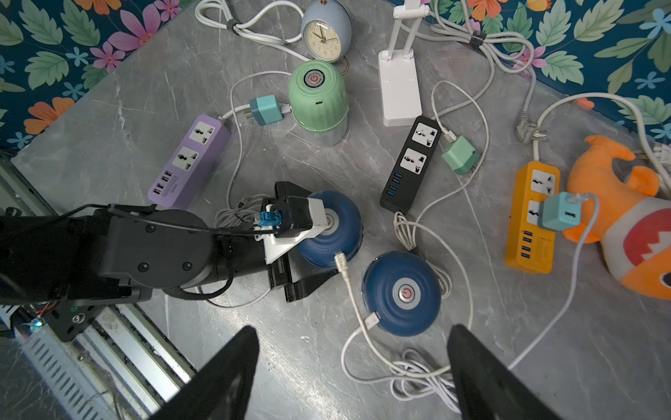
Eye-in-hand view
### Does the black power strip at (409, 172) lie on the left-hand or right-hand side of the gripper?
Right

### how far sideways is the orange power strip at (529, 245) from the tool tip
261 millimeters to the right

### How far does the TCP still need to travel forward to reach the level of the black power strip at (409, 172)?
292 millimeters

### In the approach direction, what's the distance between the fingertips and the orange power strip at (529, 245)?
217 millimeters

